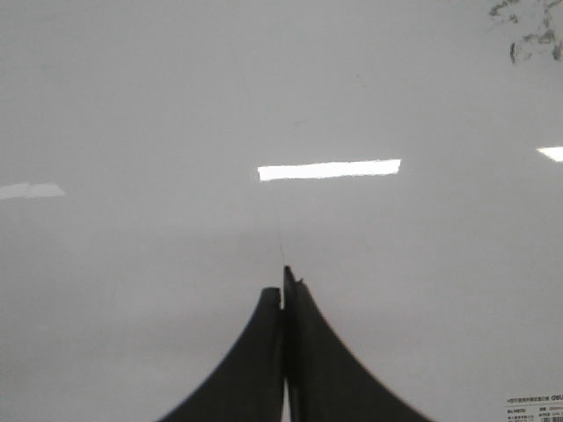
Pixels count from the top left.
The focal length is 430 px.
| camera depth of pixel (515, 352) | 13 inches |
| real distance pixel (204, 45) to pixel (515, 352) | 13 inches |
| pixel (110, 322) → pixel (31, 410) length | 4 inches |
